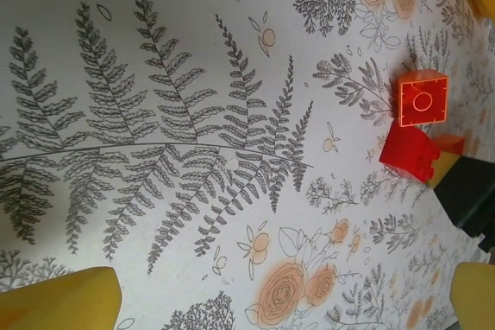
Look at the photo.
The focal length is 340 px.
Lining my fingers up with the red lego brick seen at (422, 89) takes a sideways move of 4 in to the right.
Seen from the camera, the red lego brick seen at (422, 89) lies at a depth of 9 in.
